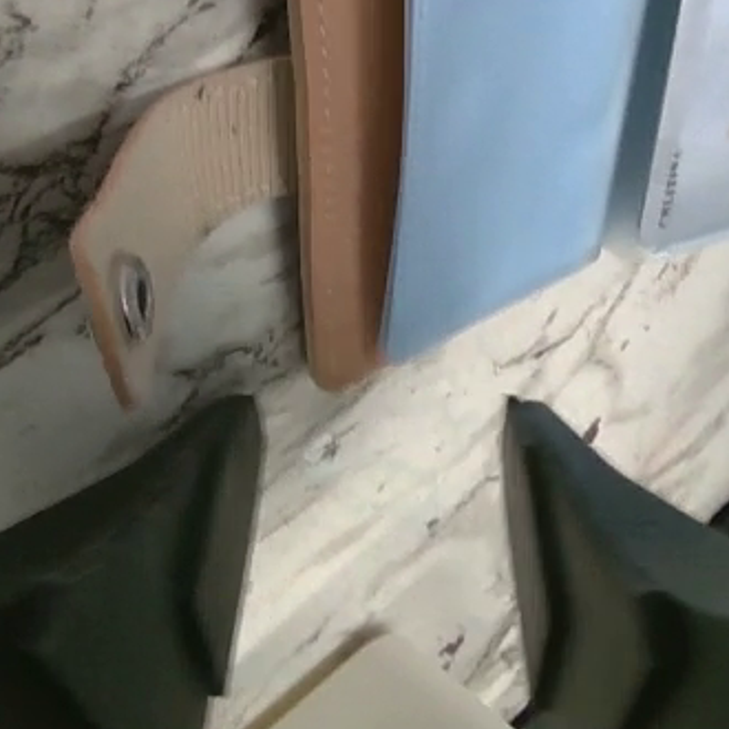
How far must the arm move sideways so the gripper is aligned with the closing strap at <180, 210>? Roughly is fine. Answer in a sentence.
Measured sideways from the fingers, the position of the closing strap at <180, 210> is 0.03 metres left.
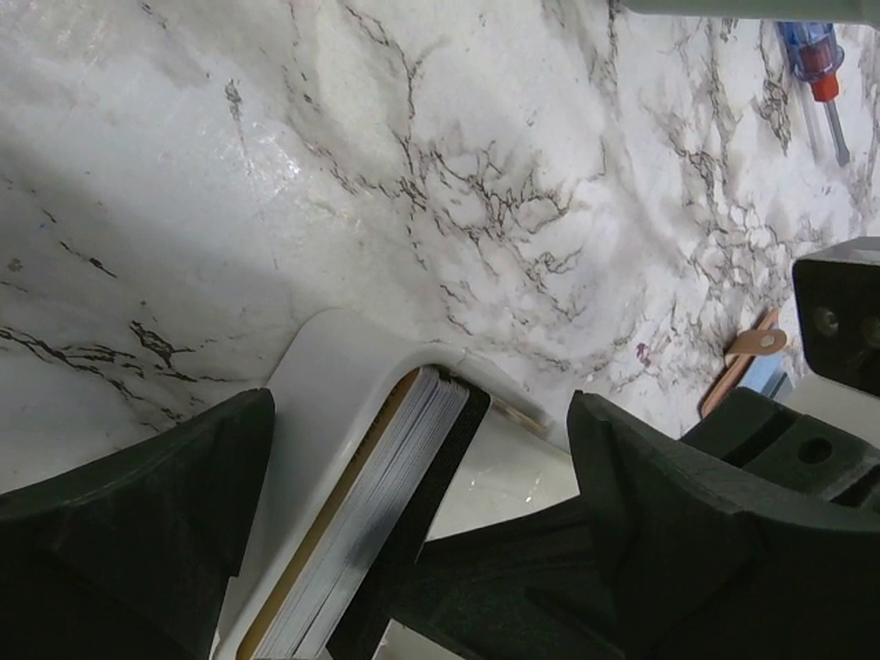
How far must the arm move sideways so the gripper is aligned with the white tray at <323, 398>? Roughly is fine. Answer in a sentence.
Measured sideways from the fingers, the position of the white tray at <323, 398> is 0.03 metres left.
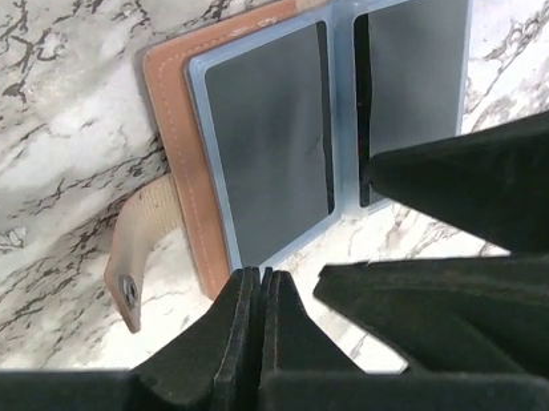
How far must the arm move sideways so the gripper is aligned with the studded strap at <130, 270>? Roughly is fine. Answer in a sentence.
Measured sideways from the fingers, the position of the studded strap at <130, 270> is 0.04 metres left.
